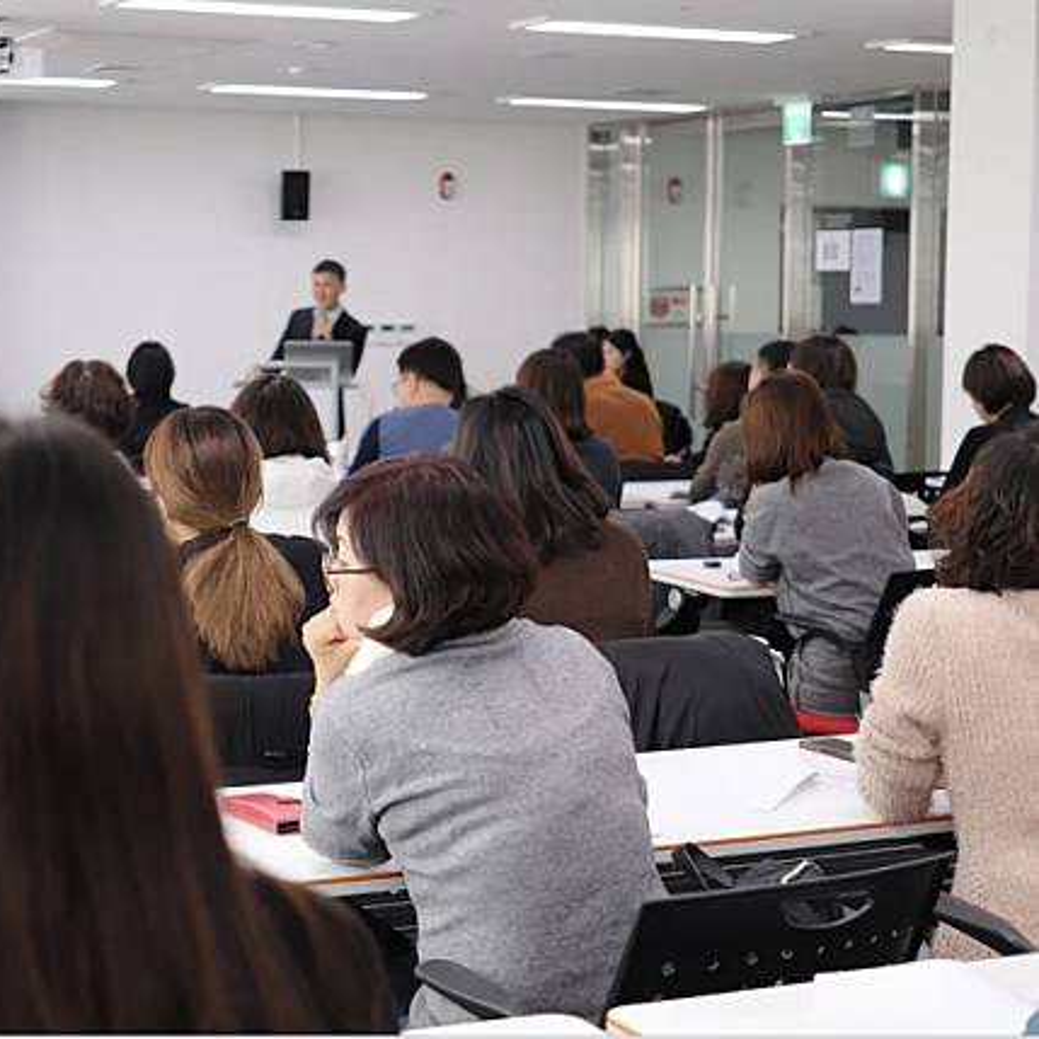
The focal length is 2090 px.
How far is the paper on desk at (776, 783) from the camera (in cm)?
377.9
